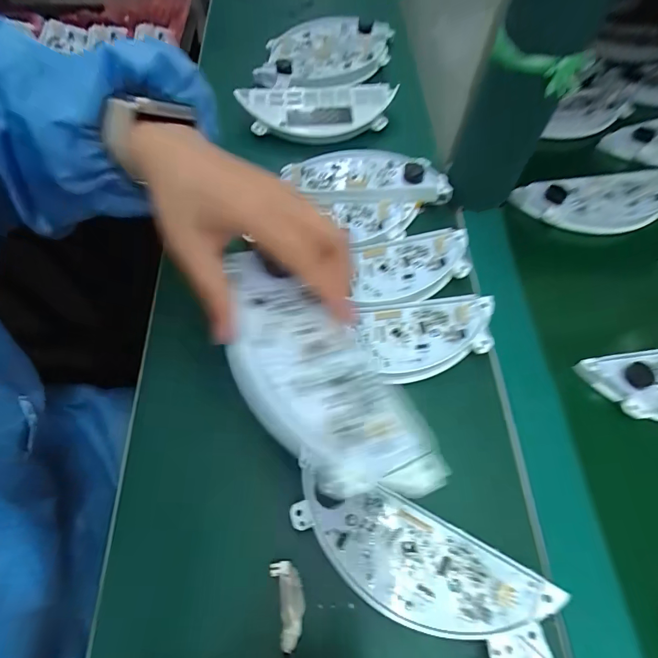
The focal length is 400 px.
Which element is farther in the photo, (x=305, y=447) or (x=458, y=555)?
(x=458, y=555)

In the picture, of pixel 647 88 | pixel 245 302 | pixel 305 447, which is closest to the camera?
pixel 305 447

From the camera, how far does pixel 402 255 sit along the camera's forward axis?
1.229ft

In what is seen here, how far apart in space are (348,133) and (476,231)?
7.43 inches

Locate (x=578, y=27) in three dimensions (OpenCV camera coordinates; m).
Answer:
(0.183, -0.221, 0.293)

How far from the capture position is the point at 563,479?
459mm

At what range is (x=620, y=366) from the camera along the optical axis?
0.331 m

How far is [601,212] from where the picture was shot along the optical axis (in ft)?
1.388

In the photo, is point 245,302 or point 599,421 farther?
point 599,421

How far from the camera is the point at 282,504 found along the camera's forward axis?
31.2 cm

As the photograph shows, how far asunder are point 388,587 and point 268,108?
49.1 centimetres

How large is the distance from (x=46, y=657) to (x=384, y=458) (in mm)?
318

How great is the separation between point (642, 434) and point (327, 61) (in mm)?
603

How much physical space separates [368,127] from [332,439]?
0.410 meters

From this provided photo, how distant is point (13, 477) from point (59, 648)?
16.6cm

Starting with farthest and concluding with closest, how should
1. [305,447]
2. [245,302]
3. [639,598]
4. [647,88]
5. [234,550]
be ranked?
[647,88]
[639,598]
[234,550]
[245,302]
[305,447]

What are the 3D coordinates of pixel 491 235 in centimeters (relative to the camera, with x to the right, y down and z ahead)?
(17.4, -10.0, 42.9)

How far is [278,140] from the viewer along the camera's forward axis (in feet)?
1.569

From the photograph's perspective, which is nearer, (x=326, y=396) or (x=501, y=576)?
(x=326, y=396)

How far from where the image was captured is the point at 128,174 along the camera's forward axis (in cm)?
26.1

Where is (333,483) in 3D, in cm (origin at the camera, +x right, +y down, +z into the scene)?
(0.2, 7.3, 18.9)

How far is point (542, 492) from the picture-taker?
463mm

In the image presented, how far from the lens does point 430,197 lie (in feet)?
1.334
